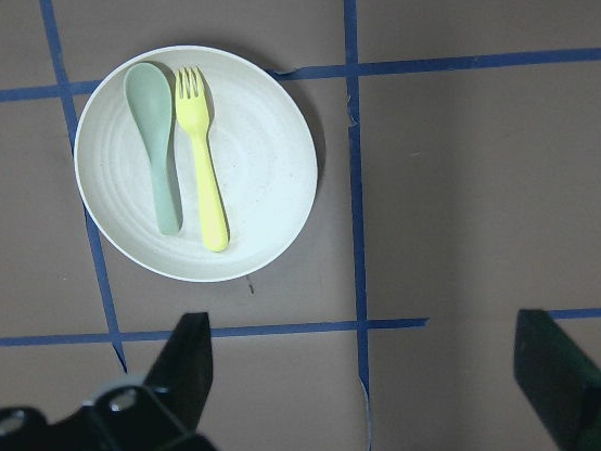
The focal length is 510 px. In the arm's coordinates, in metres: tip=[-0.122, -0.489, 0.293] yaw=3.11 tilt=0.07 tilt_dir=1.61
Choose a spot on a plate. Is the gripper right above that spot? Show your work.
Plate: at (264, 158)
Spot straight below the gripper: (344, 154)
Offset right in the picture ≈ -0.069 m
Offset up in the picture ≈ -0.003 m
Picture right, in the arm's axes = (cos(yaw), sin(yaw)) = (cos(3.11), sin(3.11)) = (-1.000, 0.032)
Picture up, in the arm's axes = (-sin(yaw), cos(yaw)) = (-0.032, -1.000)
Move = offset right × picture right + offset up × picture up = -0.069 × (-1.000, 0.032) + (-0.003) × (-0.032, -1.000) = (0.069, 0.001) m
New position = tip + move = (-0.122, -0.489) + (0.069, 0.001) = (-0.053, -0.488) m
Length of the move = √(0.069² + 0.001²) = 0.069 m
Lined up (within 0.02 m)? 0.069 ≥ 0.02, so no
